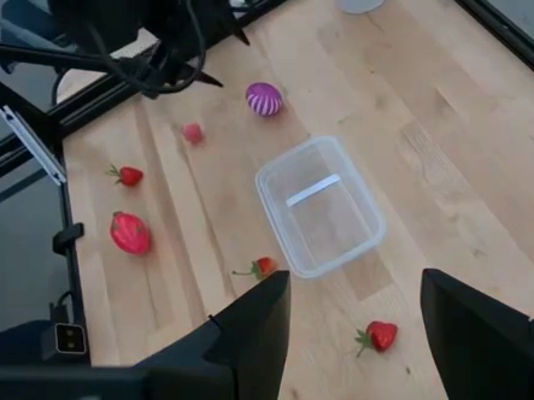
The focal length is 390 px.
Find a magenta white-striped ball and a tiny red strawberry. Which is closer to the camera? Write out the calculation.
Magenta white-striped ball: pixel (263, 95), depth ~ 58.3 cm
Tiny red strawberry: pixel (379, 337), depth ~ 41.7 cm
Comparison: 41.7 < 58.3
Closer: tiny red strawberry
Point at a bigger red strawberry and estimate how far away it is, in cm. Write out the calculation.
Position in the image: (129, 233)
Opposite edges: (109, 227), (150, 239)
Span in pixels = sqrt((150 - 109)**2 + (239 - 227)**2) = 43 px
Real span ~ 5.9 cm
Distance from the camera = focal length * real span / span in pixels = 390 * 5.9 / 43 = 53.5 cm
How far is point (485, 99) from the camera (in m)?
0.519
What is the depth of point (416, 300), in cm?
44.3
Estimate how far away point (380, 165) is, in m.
0.526
